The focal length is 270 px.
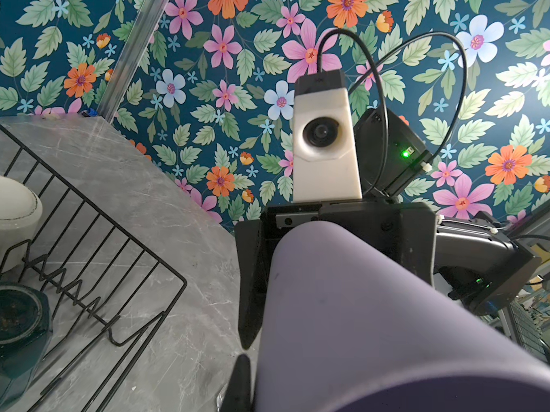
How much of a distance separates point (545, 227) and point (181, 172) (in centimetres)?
95.0

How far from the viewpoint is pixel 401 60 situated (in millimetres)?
646

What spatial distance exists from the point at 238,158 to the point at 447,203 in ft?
1.85

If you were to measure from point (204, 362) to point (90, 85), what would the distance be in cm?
66.4

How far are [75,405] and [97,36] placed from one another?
2.182 feet

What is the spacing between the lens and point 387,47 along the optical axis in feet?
2.08

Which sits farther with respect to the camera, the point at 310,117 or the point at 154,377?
the point at 154,377

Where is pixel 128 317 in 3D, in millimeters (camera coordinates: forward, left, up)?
(412, 232, -164)

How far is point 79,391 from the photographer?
31.0 centimetres

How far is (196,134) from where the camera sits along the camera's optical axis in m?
0.74

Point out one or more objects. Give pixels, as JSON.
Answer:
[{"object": "tumbler", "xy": [372, 326]}]

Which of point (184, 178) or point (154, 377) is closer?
point (154, 377)

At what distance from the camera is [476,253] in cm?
37.2

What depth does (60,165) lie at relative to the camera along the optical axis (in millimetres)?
529

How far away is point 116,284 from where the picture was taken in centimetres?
43.3

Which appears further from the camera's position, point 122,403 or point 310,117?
point 122,403

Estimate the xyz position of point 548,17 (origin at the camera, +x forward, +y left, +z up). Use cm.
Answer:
(58.9, -55.7, 36.0)

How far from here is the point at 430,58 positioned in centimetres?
63.6
